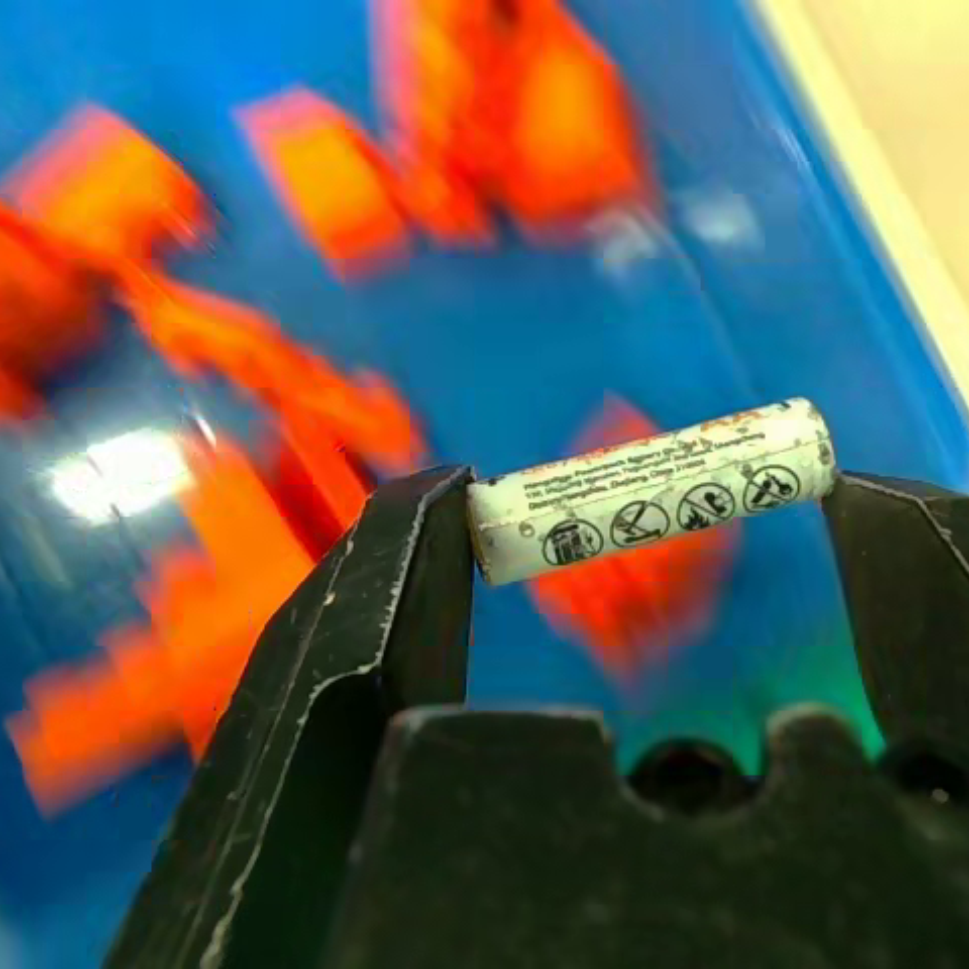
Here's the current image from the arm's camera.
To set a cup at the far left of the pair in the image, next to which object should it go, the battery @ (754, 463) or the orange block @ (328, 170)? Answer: the orange block
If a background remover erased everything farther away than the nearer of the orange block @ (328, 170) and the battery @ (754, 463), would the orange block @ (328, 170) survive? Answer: no
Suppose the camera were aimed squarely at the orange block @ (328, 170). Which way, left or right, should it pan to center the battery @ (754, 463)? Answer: right
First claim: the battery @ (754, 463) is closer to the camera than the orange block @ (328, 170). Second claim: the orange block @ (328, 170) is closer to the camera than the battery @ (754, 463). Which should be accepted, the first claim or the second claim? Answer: the first claim
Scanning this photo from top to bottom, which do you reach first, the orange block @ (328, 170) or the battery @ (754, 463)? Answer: the orange block
